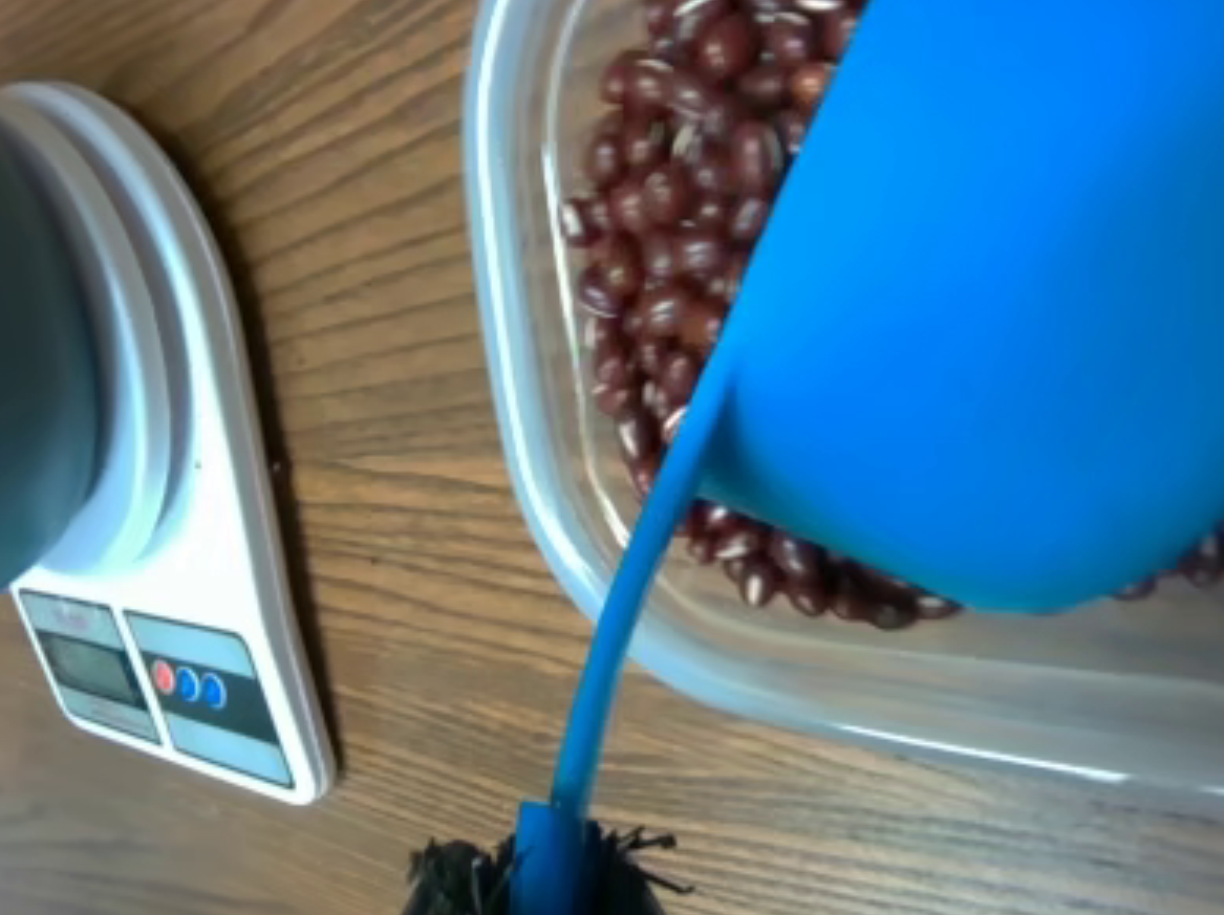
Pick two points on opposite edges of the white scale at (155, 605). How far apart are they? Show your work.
Physical size ≈ 21.6 cm
Edge pixels: (47, 85), (192, 768)
Size in pixels = sqrt((192 - 47)^2 + (768 - 85)^2) = 698 px
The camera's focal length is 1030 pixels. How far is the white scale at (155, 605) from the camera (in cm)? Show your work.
Distance = focal length * physical size / size in pixels = 1030 * 21.6 / 698 = 31.9 cm
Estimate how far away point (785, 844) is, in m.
0.228
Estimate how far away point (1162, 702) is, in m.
0.112
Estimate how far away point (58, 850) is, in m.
0.478
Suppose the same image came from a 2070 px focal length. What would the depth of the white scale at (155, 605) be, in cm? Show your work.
Distance = focal length * physical size / size in pixels = 2070 * 21.6 / 698 = 64.1 cm
